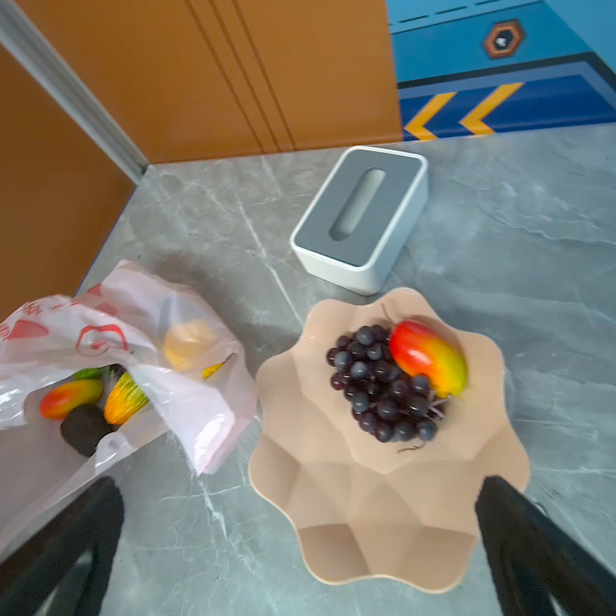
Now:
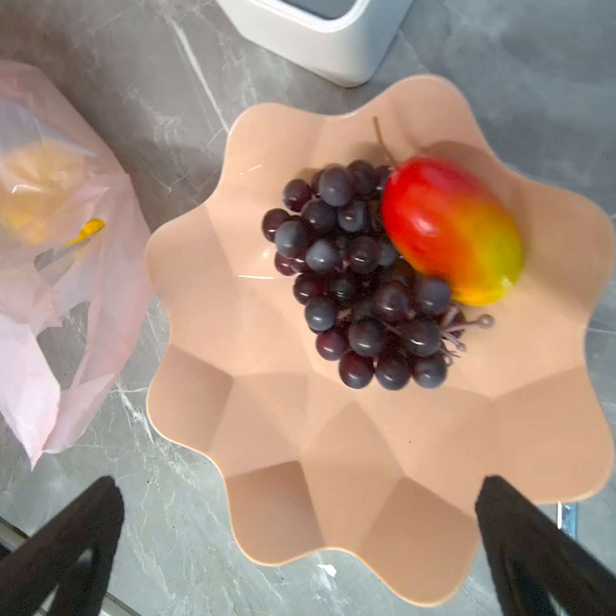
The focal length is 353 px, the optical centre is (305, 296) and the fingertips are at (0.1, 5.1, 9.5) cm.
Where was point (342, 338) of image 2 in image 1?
[373, 415]
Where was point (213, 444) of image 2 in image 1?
[288, 505]
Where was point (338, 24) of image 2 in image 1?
[362, 268]
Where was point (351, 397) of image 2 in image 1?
[380, 478]
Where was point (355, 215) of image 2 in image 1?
[376, 350]
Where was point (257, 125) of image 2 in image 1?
[323, 309]
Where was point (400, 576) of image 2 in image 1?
[422, 577]
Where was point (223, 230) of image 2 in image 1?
[299, 364]
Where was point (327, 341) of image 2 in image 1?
[364, 418]
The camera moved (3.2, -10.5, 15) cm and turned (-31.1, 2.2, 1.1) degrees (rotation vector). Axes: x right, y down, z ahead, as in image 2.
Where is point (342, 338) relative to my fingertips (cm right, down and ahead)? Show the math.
Match in image 1: (373, 415)
Lens distortion: small, but non-square pixels can throw off triangulation
Depth ≈ 19.0 cm
Right of the camera ≈ 2.0 cm
Down from the camera ≈ 2.1 cm
Offset = (right, down, depth) − fingertips = (2.0, 2.1, 19.0) − (0.1, 5.1, 9.5) = (1.9, -3.0, 9.5) cm
Is that point where the fingertips would close? no
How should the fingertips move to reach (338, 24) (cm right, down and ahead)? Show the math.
Match in image 1: (362, 268)
Lens distortion: small, but non-square pixels can throw off triangulation
Depth ≈ 19.0 cm
Right of the camera ≈ 1.8 cm
Down from the camera ≈ -13.7 cm
Offset = (right, down, depth) − fingertips = (1.8, -13.7, 19.0) − (0.1, 5.1, 9.5) = (1.7, -18.8, 9.5) cm
Is that point where the fingertips would close? no
